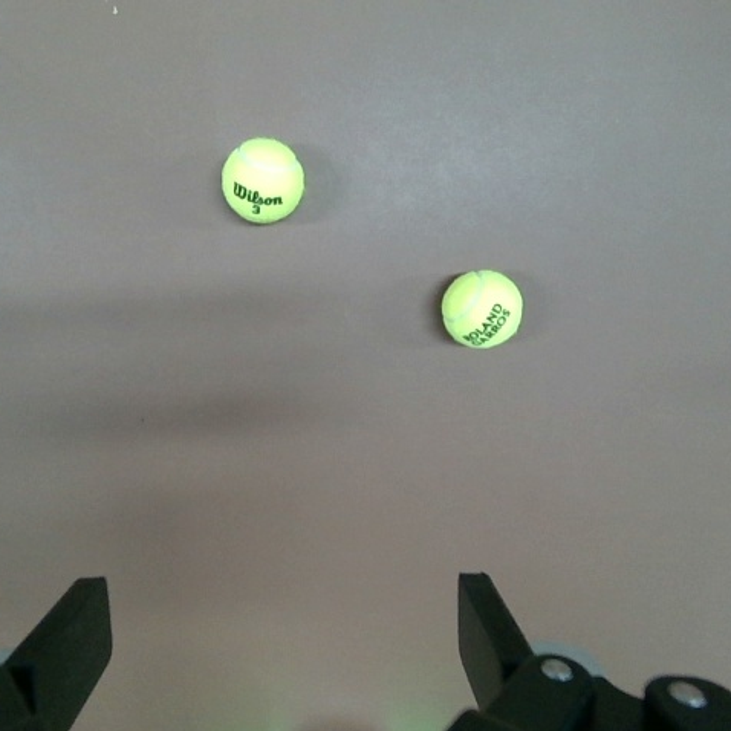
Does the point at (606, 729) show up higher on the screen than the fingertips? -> no
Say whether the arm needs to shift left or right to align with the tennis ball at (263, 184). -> left
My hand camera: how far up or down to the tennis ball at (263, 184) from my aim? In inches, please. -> 6.7in up
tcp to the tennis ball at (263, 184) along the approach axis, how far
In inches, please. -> 12.9in
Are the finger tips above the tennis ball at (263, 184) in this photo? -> no
